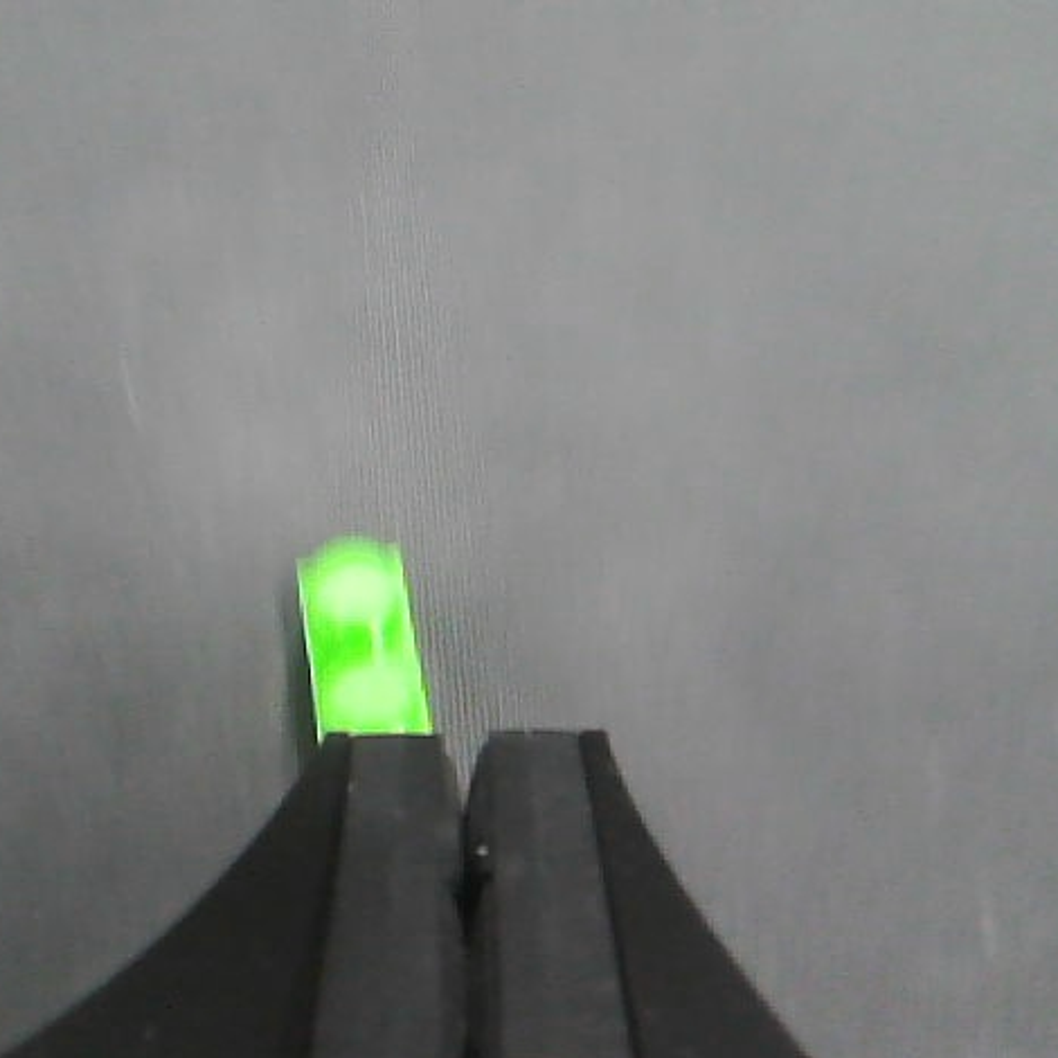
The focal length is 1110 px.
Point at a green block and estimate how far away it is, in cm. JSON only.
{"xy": [368, 685], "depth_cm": 29.5}
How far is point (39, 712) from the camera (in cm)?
33.2
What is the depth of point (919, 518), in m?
0.372
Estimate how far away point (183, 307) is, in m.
0.400
